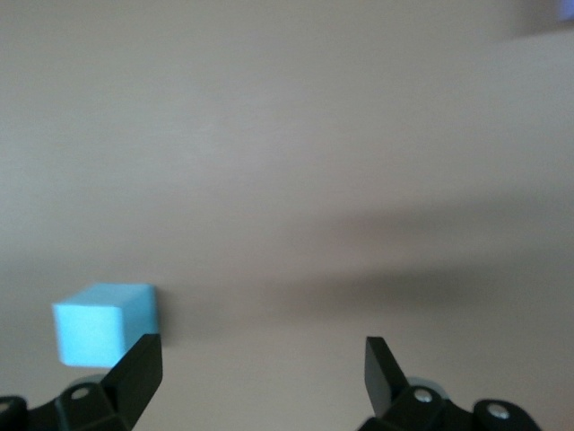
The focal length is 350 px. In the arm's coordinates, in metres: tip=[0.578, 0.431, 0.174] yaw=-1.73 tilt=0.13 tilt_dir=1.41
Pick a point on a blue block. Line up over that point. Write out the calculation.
Blue block: pixel (100, 321)
Going straight down, the gripper lands at: (300, 257)
Offset right in the picture ≈ -0.174 m
Offset up in the picture ≈ -0.048 m
Picture right, in the arm's axes = (cos(yaw), sin(yaw)) = (cos(-1.73), sin(-1.73)) = (-0.159, -0.987)
Picture up, in the arm's axes = (-sin(yaw), cos(yaw)) = (0.987, -0.159)
Move = offset right × picture right + offset up × picture up = -0.174 × (-0.159, -0.987) + (-0.048) × (0.987, -0.159) = (-0.020, 0.179) m
Target = tip + move = (0.578, 0.431) + (-0.020, 0.179) = (0.558, 0.610) m
Length of the move = √((-0.020)² + 0.179²) = 0.180 m
Lined up before the move (within 0.02 m)? 0.180 ≥ 0.02, so no
